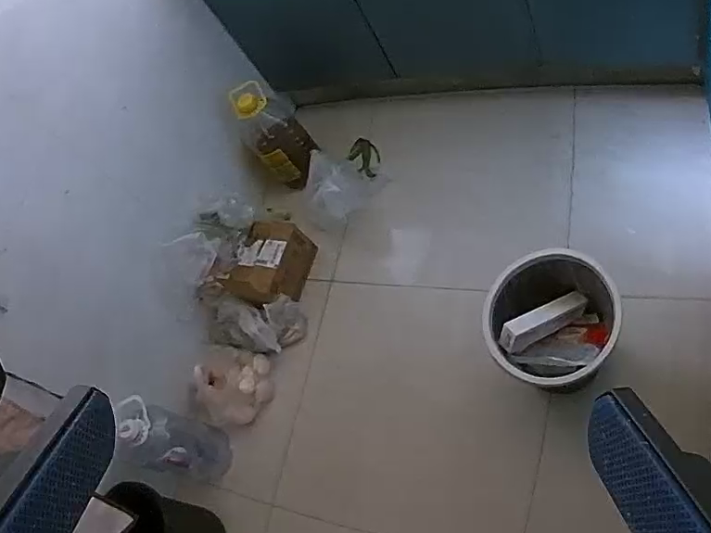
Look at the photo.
would the cardboard box at (273,261) be more than 0.1 m across yes
depth check: the cardboard box at (273,261) vs the grey round bin at (547,273), which is farther the cardboard box
